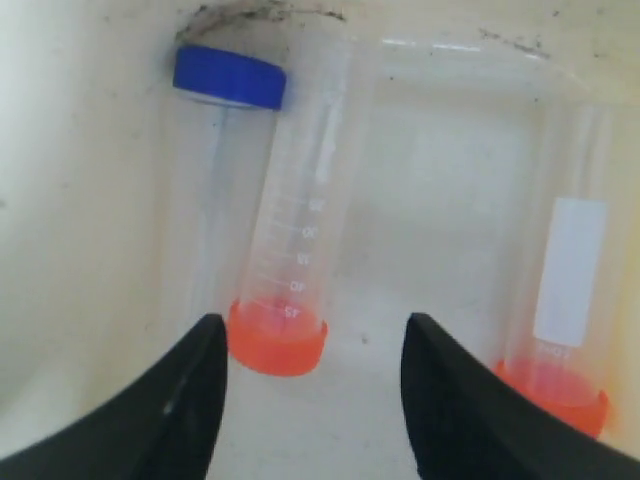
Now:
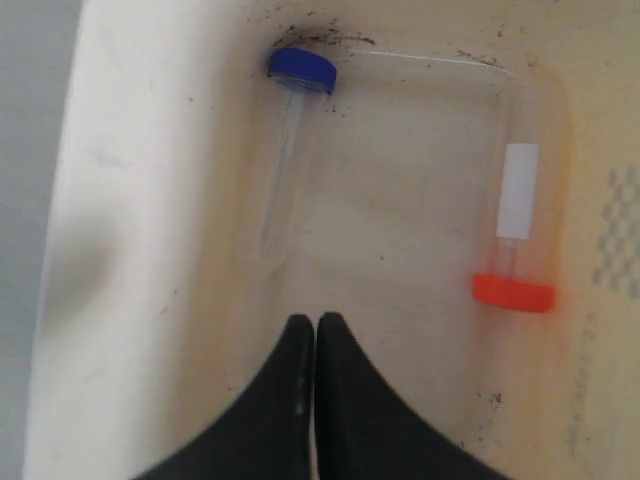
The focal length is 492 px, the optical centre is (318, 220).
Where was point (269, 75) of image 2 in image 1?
[176, 86]
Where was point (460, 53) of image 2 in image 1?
[483, 35]
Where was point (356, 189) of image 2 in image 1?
[325, 246]
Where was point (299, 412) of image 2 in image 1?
on the gripper
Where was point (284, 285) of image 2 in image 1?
[231, 376]
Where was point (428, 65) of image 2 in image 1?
[431, 55]
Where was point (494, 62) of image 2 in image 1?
[537, 48]
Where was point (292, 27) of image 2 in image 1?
[203, 7]
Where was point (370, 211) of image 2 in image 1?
[346, 276]
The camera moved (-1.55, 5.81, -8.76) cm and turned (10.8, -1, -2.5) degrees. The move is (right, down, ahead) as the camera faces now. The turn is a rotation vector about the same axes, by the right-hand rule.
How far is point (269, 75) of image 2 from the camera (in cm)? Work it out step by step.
Same point in image 1: (176, 86)
Lens distortion: small
Corrected for the turn = (176, 86) rotated by (-10.8, 1, 2.5) degrees = (194, 177)
Parallax in y = 177 - 75 = 102 px
Pixels from centre = 177 - 220 = -43 px
Depth = (focal length * move down - pixels from centre * move ahead) / parallax = (492 * 5.81 - (-43) * (-8.76)) / 102 = (2858.52 - 376.68) / 102 = 2481.84 / 102 = 24.3 cm
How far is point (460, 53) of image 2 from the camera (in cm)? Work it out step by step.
Same point in image 1: (483, 35)
Lens distortion: small
Corrected for the turn = (483, 35) rotated by (-10.8, 1, 2.5) degrees = (490, 141)
Parallax in y = 141 - 53 = 88 px
Pixels from centre = 141 - 220 = -79 px
Depth = (focal length * move down - pixels from centre * move ahead) / parallax = (492 * 5.81 - (-79) * (-8.76)) / 88 = (2858.52 - 692.04) / 88 = 2166.48 / 88 = 24.6 cm
